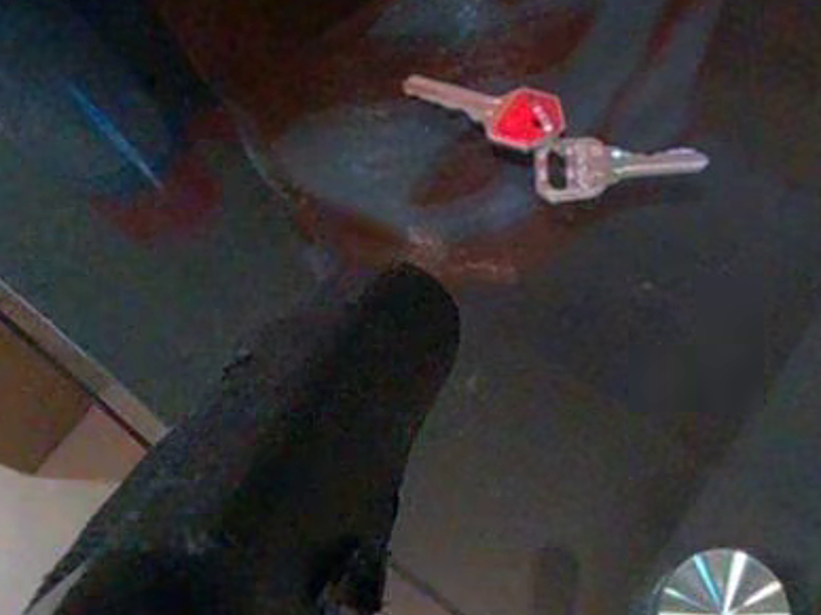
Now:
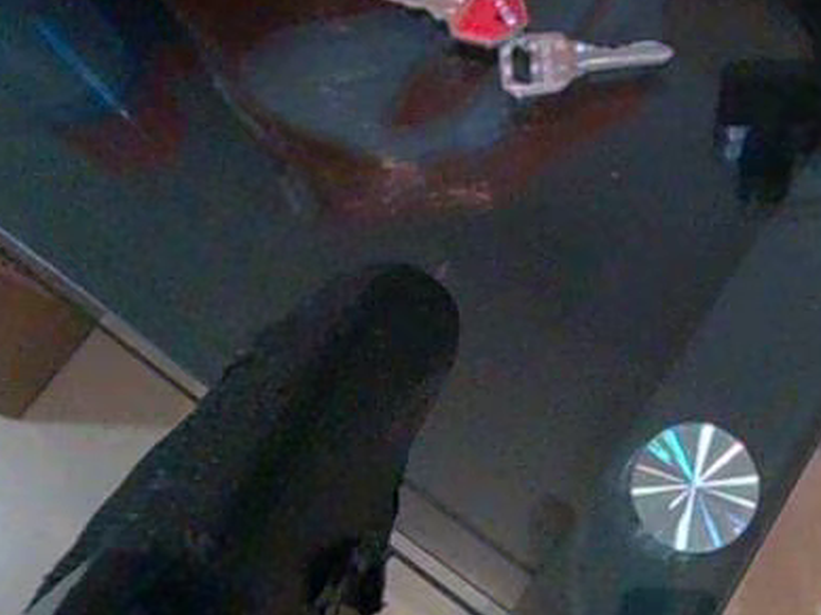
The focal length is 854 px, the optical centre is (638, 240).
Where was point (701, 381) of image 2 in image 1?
[732, 501]
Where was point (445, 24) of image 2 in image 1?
[482, 126]
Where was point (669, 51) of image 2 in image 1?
[704, 159]
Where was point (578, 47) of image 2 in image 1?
[614, 153]
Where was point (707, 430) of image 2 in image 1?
[739, 558]
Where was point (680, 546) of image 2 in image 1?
out of view
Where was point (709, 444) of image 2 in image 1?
[741, 574]
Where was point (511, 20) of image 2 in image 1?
[548, 126]
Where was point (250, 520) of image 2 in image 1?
on the gripper
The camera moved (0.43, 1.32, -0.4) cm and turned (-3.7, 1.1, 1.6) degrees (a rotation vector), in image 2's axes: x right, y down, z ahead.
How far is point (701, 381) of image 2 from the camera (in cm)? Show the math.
Match in image 1: (732, 501)
Lens distortion: small
Corrected for the turn = (732, 501) rotated by (3.7, -1.1, -1.6) degrees = (720, 439)
Parallax in y = 439 - 381 = 58 px
Pixels from centre = 439 - 240 = 199 px
Depth = (focal length * move down - pixels from centre * move ahead) / parallax = (854 * 1.32 - 199 * (-0.4)) / 58 = (1127.28 - (-79.6)) / 58 = 1206.88 / 58 = 20.8 cm
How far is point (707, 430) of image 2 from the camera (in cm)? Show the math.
Match in image 1: (739, 558)
Lens distortion: small
Corrected for the turn = (739, 558) rotated by (3.7, -1.1, -1.6) degrees = (728, 493)
Parallax in y = 493 - 430 = 63 px
Pixels from centre = 493 - 240 = 253 px
Depth = (focal length * move down - pixels from centre * move ahead) / parallax = (854 * 1.32 - 253 * (-0.4)) / 63 = (1127.28 - (-101.2)) / 63 = 1228.48 / 63 = 19.5 cm
